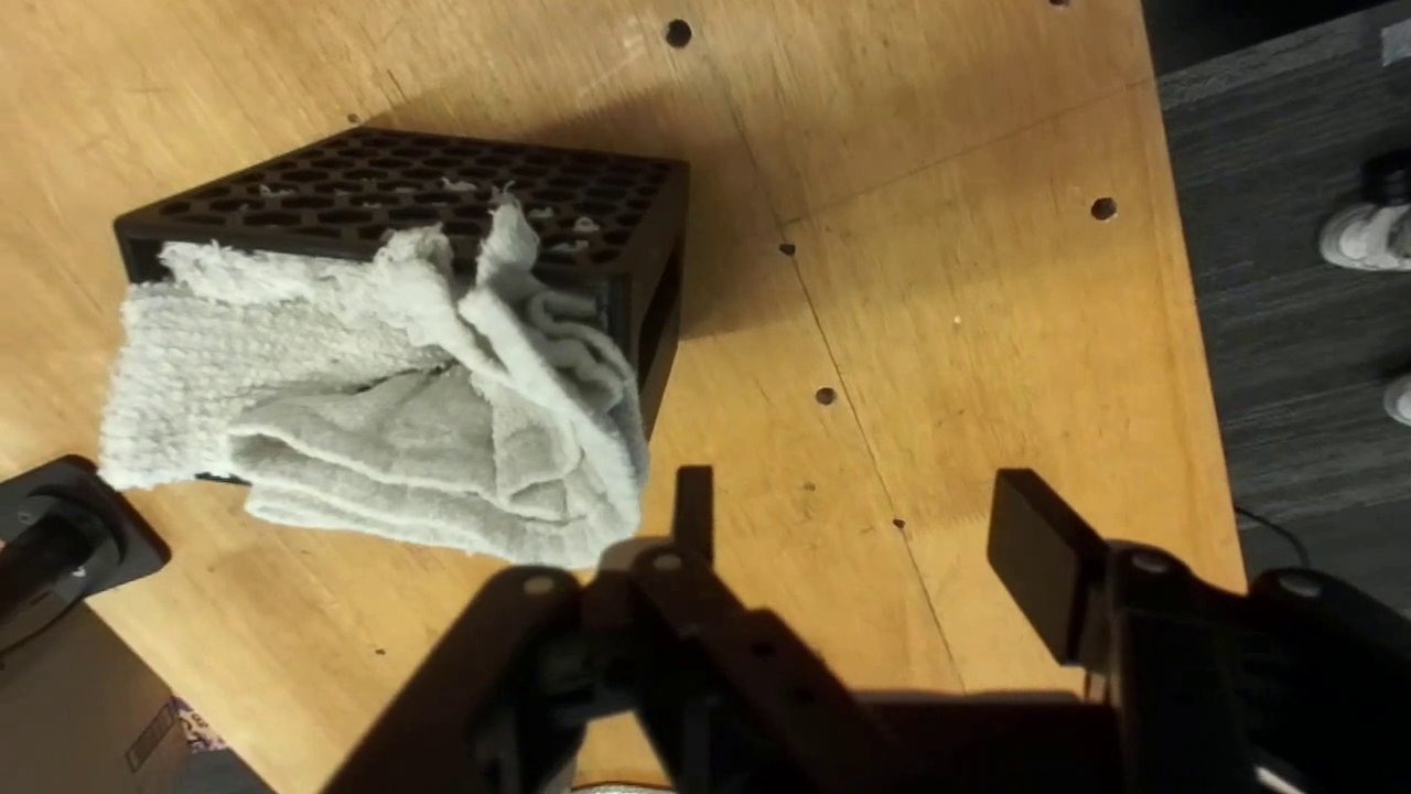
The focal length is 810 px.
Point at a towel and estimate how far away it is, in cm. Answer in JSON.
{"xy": [409, 398], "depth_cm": 23.3}
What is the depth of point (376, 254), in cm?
19.9
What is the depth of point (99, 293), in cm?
37.1
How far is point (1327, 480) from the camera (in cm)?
132.7
